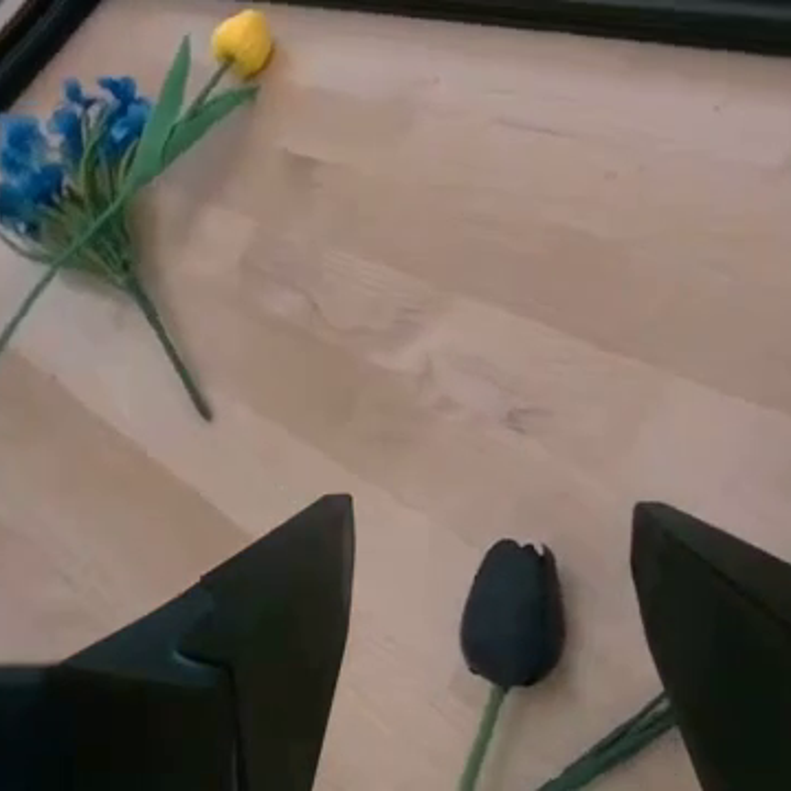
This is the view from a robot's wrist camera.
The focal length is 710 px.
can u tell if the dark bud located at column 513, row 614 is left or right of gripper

Right.

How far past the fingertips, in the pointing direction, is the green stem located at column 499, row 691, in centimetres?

~8.9 cm.

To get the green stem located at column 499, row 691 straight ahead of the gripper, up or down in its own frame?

Down.

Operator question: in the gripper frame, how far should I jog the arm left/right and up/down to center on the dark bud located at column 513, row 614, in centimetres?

1.5 cm right / 8.5 cm down.

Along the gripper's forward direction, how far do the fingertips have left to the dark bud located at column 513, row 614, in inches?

~3.5 in.

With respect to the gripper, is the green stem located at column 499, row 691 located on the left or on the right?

Right.

